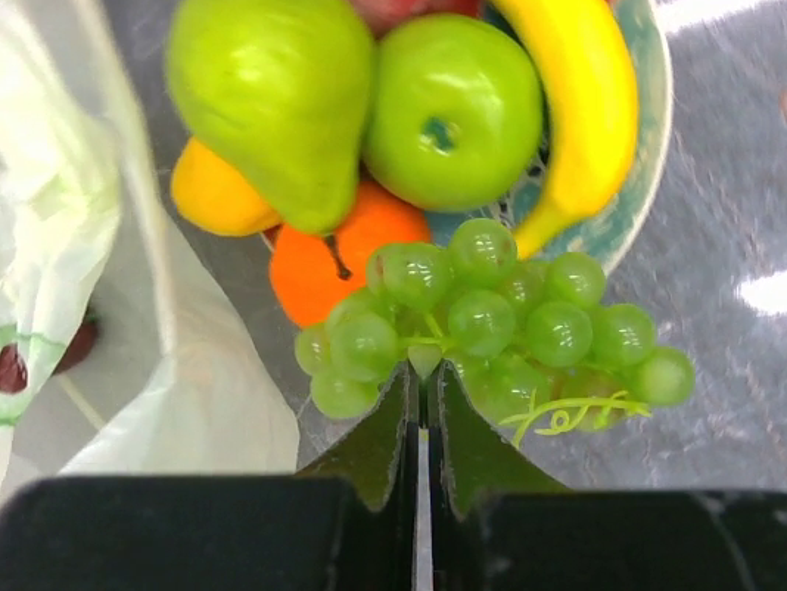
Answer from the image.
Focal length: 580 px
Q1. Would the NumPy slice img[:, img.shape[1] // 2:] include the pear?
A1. no

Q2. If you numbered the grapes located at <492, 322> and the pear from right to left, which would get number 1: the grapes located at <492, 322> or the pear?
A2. the grapes

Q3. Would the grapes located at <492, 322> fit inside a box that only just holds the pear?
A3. yes

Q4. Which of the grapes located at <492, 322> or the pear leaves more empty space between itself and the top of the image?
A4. the grapes

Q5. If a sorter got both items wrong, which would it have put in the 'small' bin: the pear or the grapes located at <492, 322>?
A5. the pear

